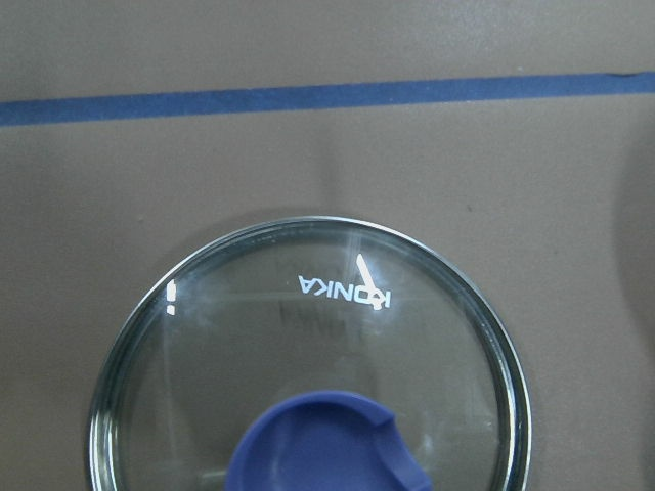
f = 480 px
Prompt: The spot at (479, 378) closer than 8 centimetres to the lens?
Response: No

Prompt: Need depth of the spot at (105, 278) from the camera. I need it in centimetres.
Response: About 19.0 centimetres from the camera.

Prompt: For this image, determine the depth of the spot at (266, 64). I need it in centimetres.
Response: Roughly 19.9 centimetres from the viewpoint.

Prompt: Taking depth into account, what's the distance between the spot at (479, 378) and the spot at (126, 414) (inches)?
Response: I'd say 5.6 inches.

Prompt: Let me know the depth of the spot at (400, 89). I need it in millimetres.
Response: 204 millimetres, roughly.

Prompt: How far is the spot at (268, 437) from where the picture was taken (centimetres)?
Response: Looks like 14.9 centimetres.

